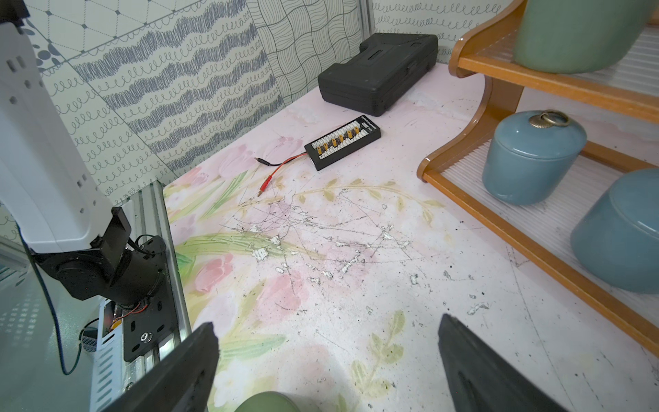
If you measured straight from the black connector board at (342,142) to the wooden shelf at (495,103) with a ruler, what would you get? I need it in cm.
24.2 cm.

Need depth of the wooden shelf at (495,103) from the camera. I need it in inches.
12.8 in.

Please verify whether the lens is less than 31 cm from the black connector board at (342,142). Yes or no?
No.

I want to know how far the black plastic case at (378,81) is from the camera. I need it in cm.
45.9 cm.

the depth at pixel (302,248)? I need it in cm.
34.9 cm.

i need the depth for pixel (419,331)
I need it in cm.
24.6 cm.

